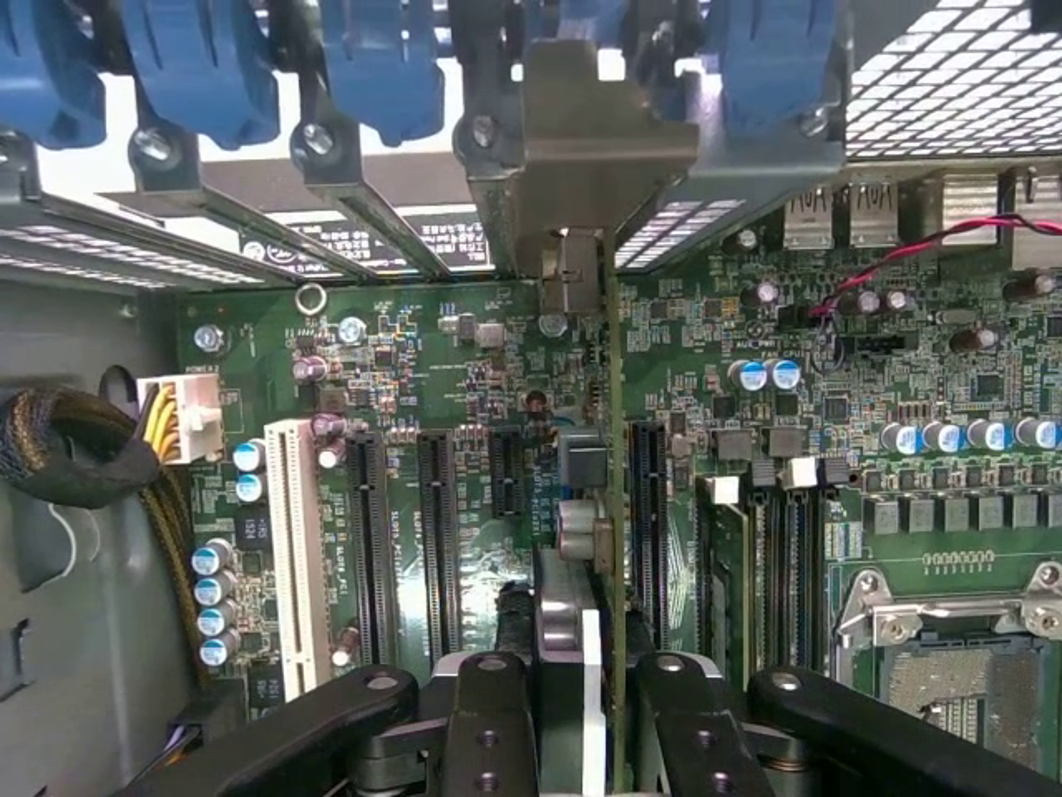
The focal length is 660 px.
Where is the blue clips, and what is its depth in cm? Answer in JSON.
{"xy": [198, 68], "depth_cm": 6.7}
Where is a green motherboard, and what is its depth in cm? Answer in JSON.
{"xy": [414, 364], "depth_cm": 19.0}
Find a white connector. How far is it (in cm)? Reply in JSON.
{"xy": [188, 415], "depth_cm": 17.1}
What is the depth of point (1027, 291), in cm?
18.3
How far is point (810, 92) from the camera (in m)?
0.071
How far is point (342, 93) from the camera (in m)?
0.070
